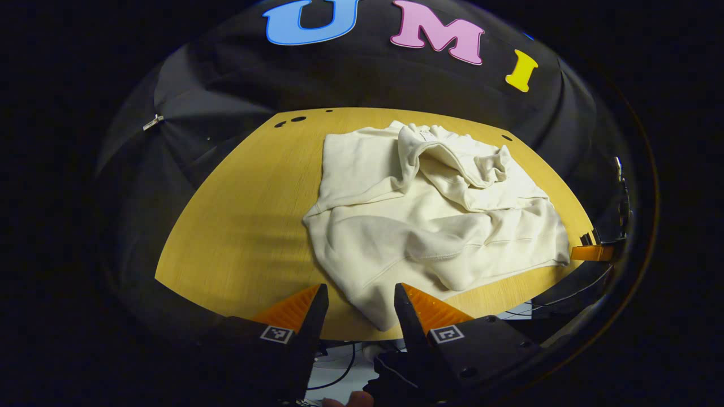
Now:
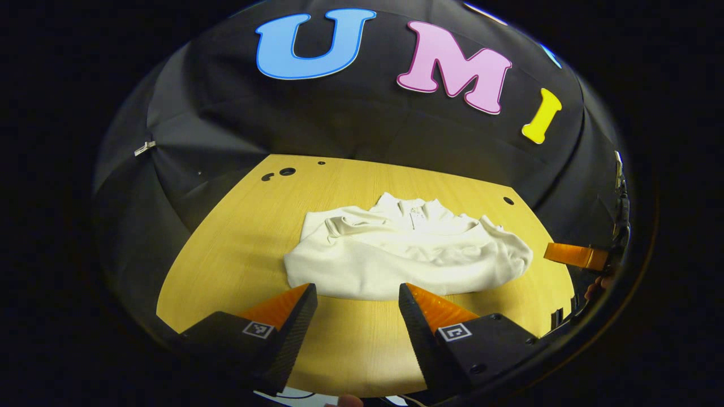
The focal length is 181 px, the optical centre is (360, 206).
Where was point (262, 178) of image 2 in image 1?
[275, 126]
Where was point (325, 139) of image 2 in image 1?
[331, 91]
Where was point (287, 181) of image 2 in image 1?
[298, 125]
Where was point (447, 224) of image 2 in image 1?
[454, 144]
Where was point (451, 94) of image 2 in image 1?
[437, 49]
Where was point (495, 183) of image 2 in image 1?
[491, 125]
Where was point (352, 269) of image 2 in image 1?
[381, 166]
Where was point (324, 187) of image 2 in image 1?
[337, 126]
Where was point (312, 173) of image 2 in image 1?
[321, 119]
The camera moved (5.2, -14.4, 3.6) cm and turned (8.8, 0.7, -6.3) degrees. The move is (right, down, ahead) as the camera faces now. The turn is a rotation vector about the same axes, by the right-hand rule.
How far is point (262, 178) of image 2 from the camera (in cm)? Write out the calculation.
In image 1: (275, 126)
Lens distortion: too large to triangulate
Depth by eye ≈ 50.5 cm
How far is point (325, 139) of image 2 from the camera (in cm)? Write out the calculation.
In image 1: (331, 91)
Lens distortion: too large to triangulate
Depth by eye ≈ 56.0 cm
